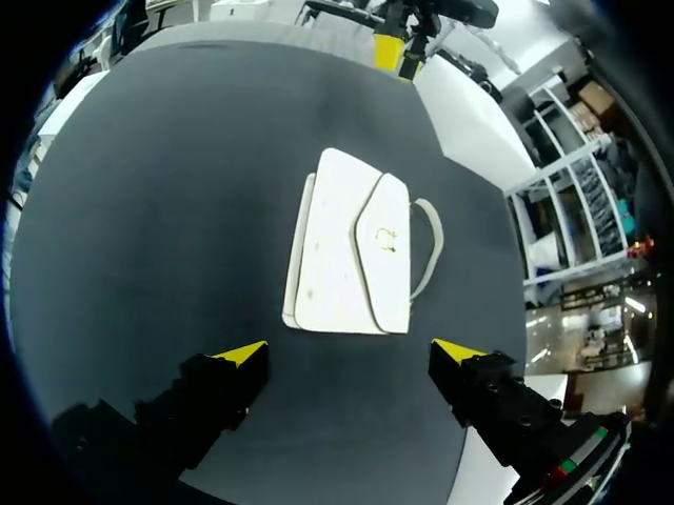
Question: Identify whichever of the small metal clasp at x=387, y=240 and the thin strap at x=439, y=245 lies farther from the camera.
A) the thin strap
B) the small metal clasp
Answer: A) the thin strap

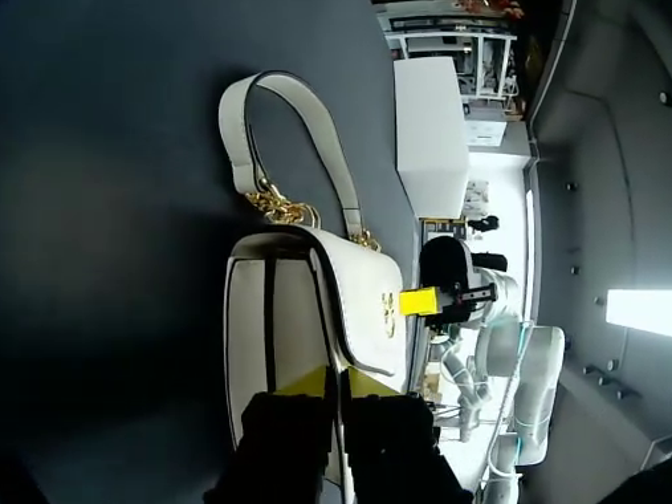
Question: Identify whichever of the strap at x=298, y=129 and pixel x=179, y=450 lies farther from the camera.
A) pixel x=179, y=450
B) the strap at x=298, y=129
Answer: B) the strap at x=298, y=129

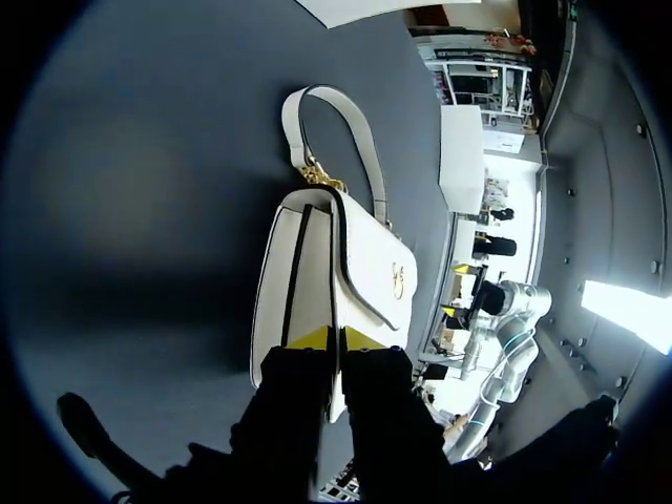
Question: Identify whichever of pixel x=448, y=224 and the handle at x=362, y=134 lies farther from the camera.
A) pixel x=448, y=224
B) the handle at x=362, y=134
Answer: A) pixel x=448, y=224

